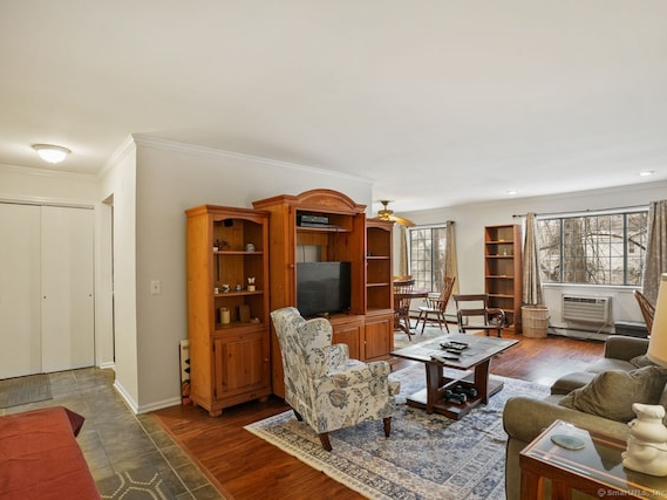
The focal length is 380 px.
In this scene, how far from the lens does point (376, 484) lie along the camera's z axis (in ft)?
7.74

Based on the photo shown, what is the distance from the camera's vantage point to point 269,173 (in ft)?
14.3

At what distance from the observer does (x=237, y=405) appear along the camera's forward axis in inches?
144

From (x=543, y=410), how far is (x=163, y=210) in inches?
132

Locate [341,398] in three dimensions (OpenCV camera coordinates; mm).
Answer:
(56, 1077, 2781)

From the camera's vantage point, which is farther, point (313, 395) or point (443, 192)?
point (443, 192)

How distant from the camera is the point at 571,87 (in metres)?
2.57

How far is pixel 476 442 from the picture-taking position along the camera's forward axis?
2.91 metres

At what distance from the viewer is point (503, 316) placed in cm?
696

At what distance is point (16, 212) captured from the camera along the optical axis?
447 cm

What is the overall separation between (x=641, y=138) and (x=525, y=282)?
386 cm

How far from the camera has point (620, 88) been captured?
2.60 metres

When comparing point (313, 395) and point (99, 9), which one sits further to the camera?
point (313, 395)

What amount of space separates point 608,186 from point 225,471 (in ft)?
22.5

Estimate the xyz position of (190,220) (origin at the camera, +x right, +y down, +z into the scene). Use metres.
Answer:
(-1.38, -0.28, 3.65)

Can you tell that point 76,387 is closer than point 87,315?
Yes

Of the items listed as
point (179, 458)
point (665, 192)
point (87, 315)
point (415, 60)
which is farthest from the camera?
point (665, 192)

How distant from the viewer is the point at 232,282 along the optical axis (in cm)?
396

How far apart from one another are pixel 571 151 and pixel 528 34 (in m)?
2.68

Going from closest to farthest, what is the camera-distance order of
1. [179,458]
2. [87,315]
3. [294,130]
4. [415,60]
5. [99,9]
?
[99,9]
[415,60]
[179,458]
[294,130]
[87,315]

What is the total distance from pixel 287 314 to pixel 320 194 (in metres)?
1.48

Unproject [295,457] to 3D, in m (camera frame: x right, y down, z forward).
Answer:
(-0.27, 1.46, 2.69)

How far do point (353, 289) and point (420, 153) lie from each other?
5.56 ft
